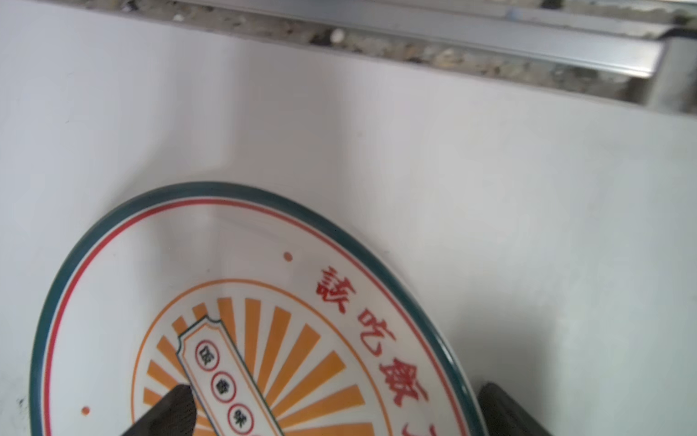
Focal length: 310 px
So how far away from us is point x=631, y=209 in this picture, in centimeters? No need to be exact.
9 centimeters.
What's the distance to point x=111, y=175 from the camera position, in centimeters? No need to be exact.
13 centimeters.
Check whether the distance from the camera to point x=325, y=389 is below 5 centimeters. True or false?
False.
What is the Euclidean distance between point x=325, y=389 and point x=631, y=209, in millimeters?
101 millimeters.
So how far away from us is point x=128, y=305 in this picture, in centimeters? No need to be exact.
12 centimeters.
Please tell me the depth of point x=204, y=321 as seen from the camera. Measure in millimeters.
113 millimeters.
